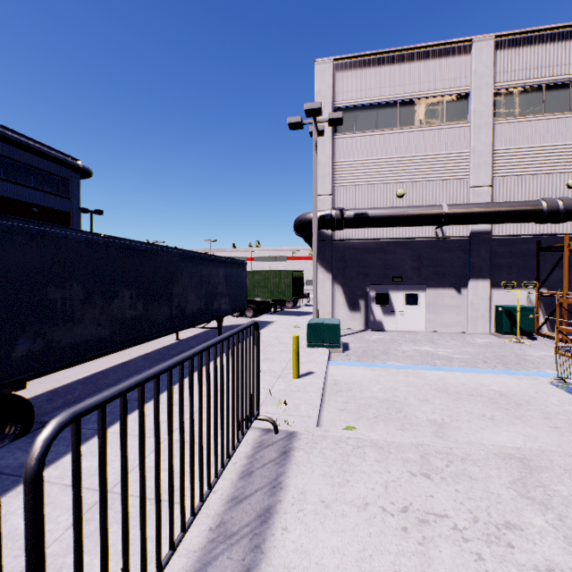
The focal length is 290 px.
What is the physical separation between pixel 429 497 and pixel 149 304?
26.8ft

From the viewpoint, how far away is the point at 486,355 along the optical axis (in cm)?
1080

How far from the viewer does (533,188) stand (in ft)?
47.2

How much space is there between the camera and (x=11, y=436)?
4.86 meters

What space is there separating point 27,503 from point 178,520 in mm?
1247

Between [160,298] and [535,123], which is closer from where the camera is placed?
[160,298]

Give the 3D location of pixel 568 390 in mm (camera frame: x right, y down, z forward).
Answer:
(7020, 2584, 7098)

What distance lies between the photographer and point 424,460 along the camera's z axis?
84.0 inches

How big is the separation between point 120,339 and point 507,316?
1610 centimetres

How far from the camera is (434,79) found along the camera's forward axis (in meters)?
15.1

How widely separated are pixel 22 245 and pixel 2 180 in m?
26.6

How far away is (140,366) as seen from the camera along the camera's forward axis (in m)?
9.81

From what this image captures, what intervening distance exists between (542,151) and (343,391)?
53.5 ft

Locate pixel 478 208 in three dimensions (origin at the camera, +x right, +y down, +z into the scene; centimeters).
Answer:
(907, -364, 1347)

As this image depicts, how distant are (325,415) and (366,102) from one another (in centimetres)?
1652

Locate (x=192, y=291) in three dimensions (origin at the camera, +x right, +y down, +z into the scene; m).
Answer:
(-3.49, 0.22, 10.70)

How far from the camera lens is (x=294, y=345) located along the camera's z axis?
775cm

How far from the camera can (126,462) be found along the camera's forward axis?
0.96 meters

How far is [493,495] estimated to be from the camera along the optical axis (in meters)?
1.79

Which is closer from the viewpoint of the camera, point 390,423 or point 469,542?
point 469,542

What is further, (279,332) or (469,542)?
(279,332)

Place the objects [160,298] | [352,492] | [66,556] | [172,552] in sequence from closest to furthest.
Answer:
[172,552]
[352,492]
[66,556]
[160,298]

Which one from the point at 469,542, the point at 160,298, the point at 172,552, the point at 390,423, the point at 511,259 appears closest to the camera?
the point at 172,552
